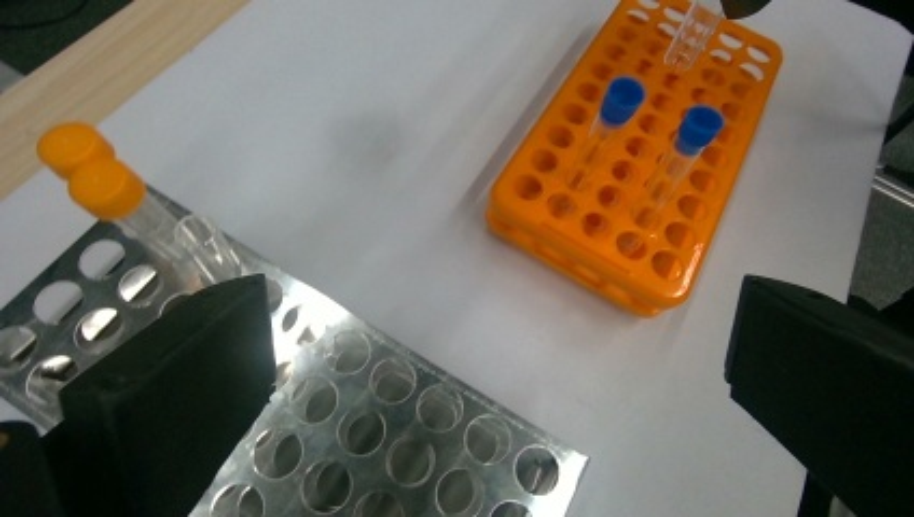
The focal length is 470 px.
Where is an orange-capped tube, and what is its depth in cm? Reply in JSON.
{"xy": [74, 145], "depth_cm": 16.8}
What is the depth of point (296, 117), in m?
0.336
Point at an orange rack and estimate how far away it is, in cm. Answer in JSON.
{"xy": [570, 225], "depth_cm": 26.5}
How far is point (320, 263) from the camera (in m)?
0.294
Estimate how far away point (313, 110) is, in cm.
34.0
